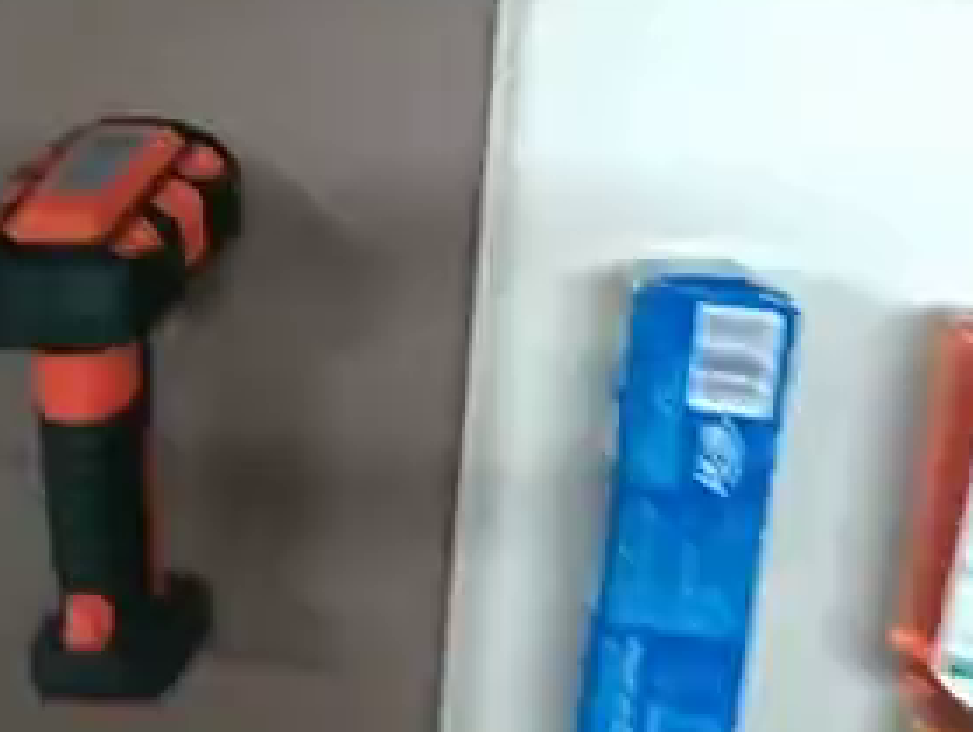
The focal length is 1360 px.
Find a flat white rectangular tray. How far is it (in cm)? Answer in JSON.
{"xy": [859, 61], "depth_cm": 45.7}
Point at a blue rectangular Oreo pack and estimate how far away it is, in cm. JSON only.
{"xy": [684, 537], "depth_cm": 44.0}
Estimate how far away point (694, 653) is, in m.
0.45
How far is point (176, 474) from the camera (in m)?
0.51
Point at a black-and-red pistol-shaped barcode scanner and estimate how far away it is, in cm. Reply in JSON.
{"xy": [106, 394], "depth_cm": 42.2}
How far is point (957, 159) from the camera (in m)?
0.46
